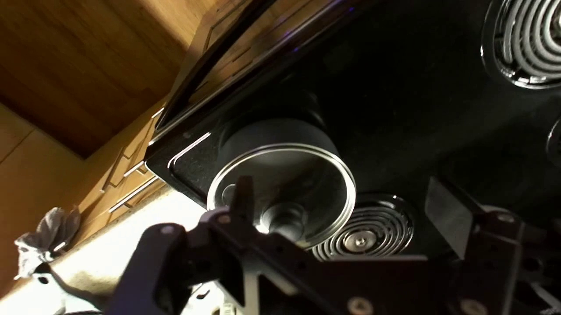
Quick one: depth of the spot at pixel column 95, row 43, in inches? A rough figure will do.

The camera is 48 in from the spot at pixel column 95, row 43.

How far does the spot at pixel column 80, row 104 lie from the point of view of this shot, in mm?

About 1339 mm from the camera.

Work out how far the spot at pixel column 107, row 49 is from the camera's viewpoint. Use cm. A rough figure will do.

Close to 123 cm.

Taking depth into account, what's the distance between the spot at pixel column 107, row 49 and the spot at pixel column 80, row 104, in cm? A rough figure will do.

Roughly 28 cm.

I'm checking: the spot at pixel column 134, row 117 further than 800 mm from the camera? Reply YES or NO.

YES

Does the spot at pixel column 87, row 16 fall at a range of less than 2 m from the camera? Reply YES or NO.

YES

